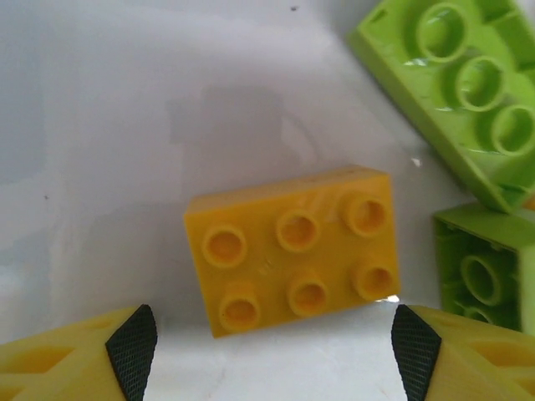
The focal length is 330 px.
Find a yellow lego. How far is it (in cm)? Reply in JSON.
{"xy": [287, 251], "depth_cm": 7.5}
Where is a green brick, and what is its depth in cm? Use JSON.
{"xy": [454, 60], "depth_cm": 8.0}
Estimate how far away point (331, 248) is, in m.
0.08
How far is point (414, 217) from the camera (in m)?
0.10
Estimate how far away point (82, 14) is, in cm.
7.6
